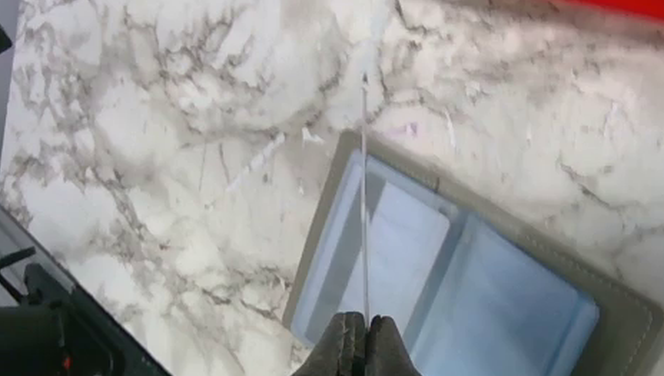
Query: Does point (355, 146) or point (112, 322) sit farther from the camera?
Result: Point (112, 322).
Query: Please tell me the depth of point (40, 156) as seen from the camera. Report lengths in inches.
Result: 23.8 in.
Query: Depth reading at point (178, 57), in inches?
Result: 16.6 in.
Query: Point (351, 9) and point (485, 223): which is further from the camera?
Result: Point (351, 9).
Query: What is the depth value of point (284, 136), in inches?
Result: 13.0 in.
